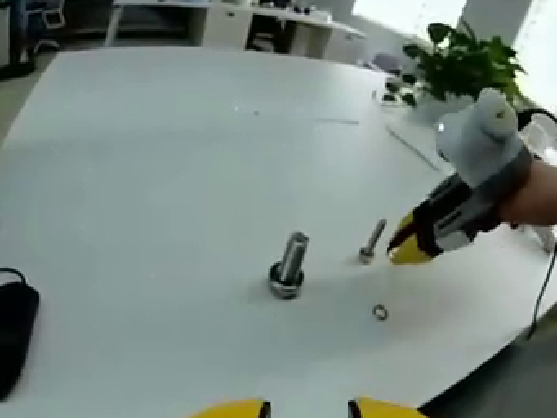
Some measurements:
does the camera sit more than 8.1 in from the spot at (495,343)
yes
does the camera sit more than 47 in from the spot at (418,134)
no
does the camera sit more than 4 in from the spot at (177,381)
yes
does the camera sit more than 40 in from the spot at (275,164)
no
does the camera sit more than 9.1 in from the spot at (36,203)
yes
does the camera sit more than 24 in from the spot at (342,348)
no
